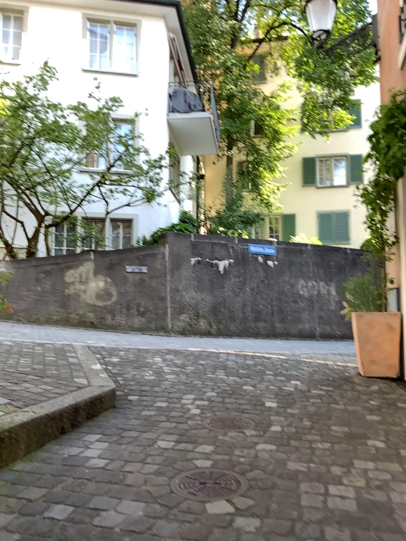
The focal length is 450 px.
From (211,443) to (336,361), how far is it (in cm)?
304

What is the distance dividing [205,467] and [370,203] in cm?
351

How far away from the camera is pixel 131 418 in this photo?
8.50 feet

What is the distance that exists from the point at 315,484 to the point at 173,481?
1.80 feet

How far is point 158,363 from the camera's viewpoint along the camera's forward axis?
14.0 ft

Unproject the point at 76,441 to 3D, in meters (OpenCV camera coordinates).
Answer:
(-0.63, 0.85, 2.22)

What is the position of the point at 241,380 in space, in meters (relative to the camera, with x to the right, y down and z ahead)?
(0.30, 0.91, 3.65)

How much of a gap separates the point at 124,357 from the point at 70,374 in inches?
55.4

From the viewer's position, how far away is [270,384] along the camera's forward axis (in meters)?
3.53

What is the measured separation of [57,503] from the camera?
62.6 inches

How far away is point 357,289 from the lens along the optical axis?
4.65 metres

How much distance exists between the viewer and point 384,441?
2.25 meters

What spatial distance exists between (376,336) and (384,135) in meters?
1.87

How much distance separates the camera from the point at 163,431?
2375 mm

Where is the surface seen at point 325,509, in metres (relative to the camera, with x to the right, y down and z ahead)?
(0.42, 0.82, 1.53)

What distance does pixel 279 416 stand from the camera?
267 centimetres

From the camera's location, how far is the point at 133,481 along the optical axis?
1.76 meters
